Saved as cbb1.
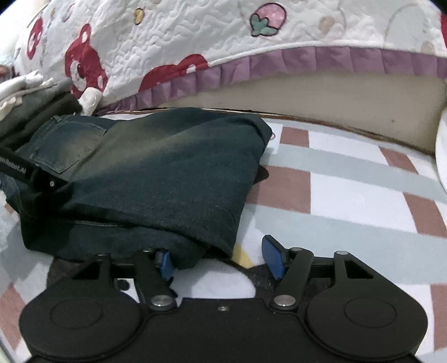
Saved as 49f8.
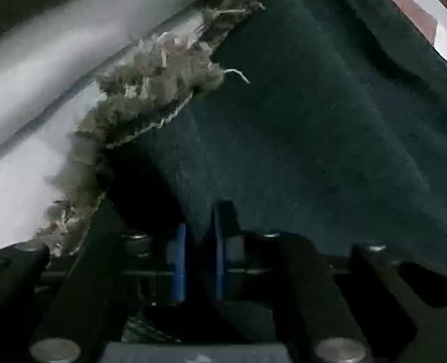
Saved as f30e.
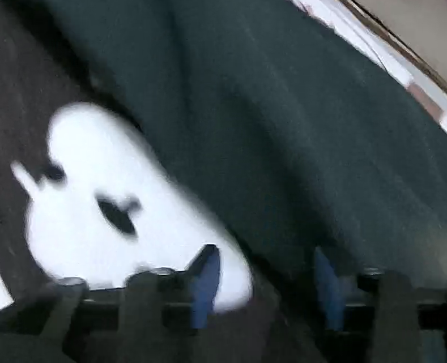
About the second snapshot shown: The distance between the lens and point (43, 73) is 5.6 inches.
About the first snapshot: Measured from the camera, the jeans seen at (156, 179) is 5.8 inches away.
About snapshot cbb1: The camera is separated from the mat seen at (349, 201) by 7.4 inches.
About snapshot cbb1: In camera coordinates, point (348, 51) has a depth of 8.9 inches.
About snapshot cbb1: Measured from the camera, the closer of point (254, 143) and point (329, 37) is point (254, 143).
